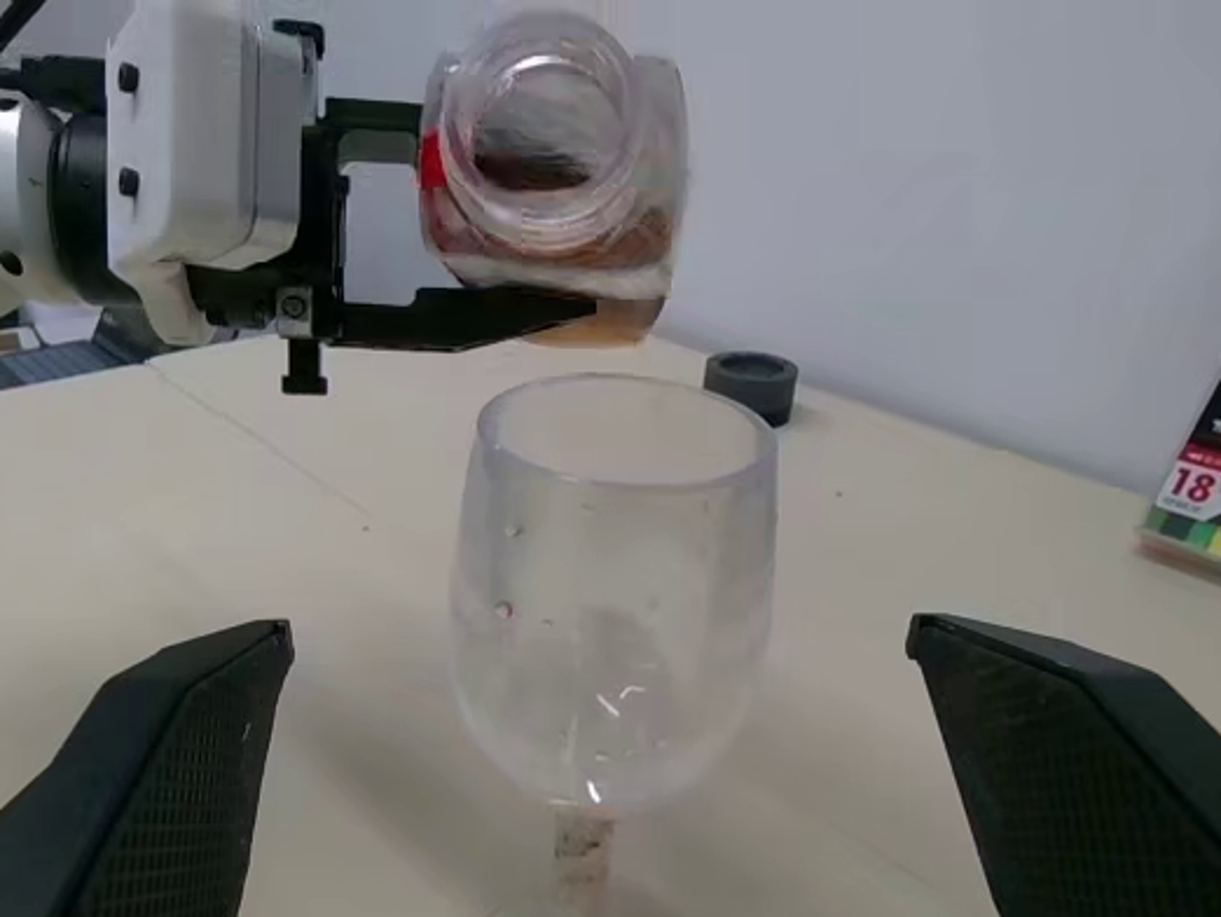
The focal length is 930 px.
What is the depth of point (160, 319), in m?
0.236
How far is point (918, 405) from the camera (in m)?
0.685
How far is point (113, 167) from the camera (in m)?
0.202
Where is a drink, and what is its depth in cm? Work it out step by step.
Location: (557, 246)
Endpoints: (423, 164), (683, 192)
Size in pixels = √((683 − 423)² + (192 − 164)²) = 262 px
Real size ≈ 6.0 cm
Depth = focal length × real size / size in pixels = 930 × 6.0 / 262 = 21.3 cm
